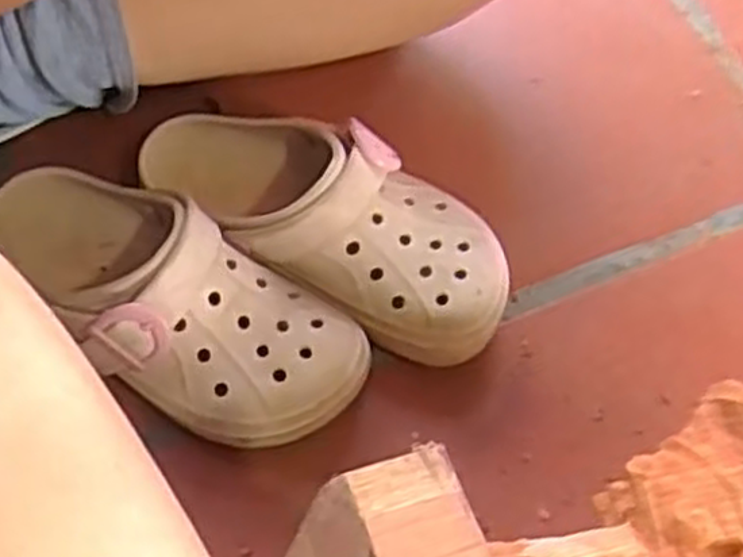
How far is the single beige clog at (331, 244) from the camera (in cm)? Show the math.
Edge pixels: (167, 120), (492, 339)
Actual span ≈ 24.1 cm
Apparent span = √((492 − 167)² + (339 − 120)²) = 392 px
Focal length ≈ 990 px
Distance from the camera = focal length × actual span ÷ apparent span = 990 × 24.1 ÷ 392 = 60.9 cm
